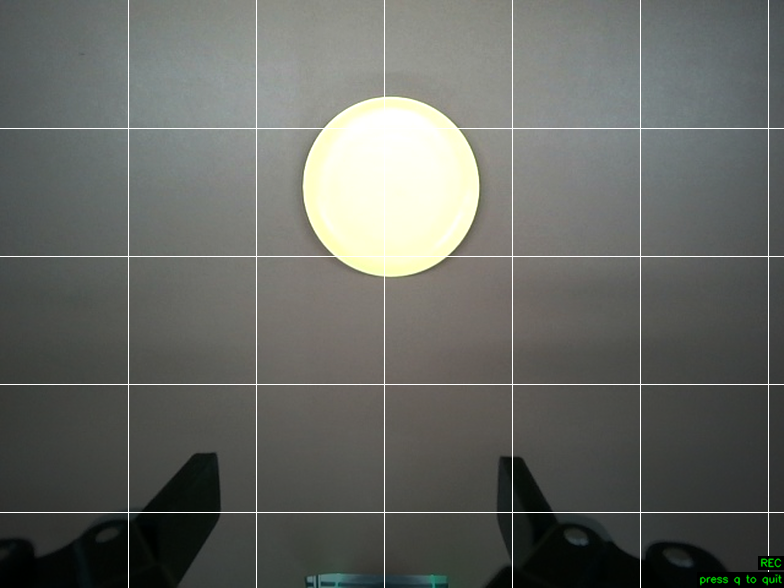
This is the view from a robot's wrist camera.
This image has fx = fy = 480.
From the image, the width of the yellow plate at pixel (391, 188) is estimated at 188 mm.
